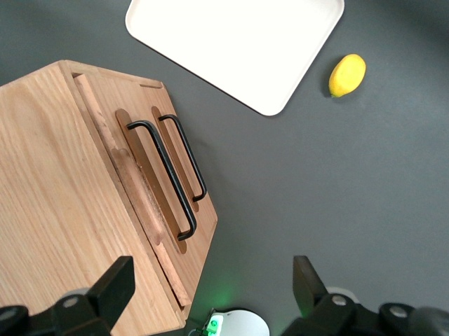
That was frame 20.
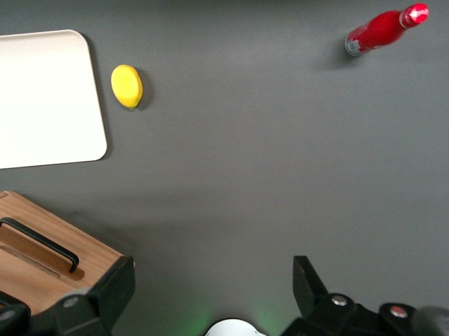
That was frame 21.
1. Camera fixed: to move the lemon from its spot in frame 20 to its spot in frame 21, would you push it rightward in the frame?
no
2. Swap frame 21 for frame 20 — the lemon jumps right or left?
right
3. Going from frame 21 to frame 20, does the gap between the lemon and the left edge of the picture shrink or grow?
grow
